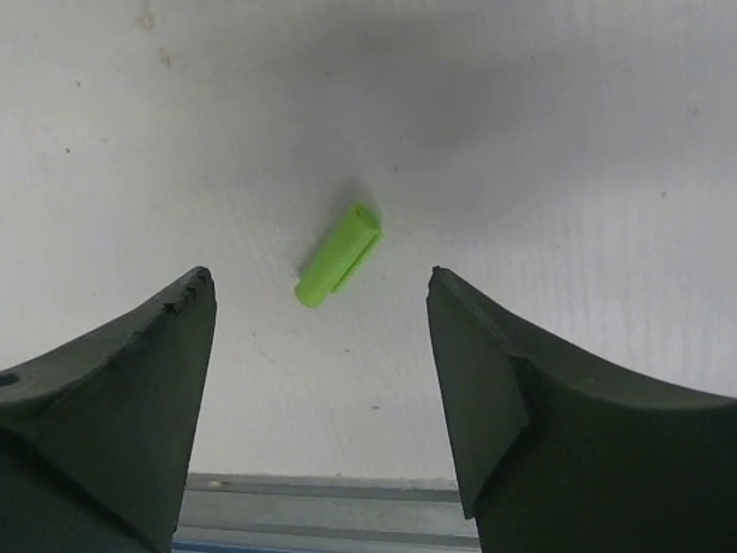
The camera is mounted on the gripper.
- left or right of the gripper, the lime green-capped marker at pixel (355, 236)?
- right
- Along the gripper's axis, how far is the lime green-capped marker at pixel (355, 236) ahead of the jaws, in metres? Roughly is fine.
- approximately 0.03 m
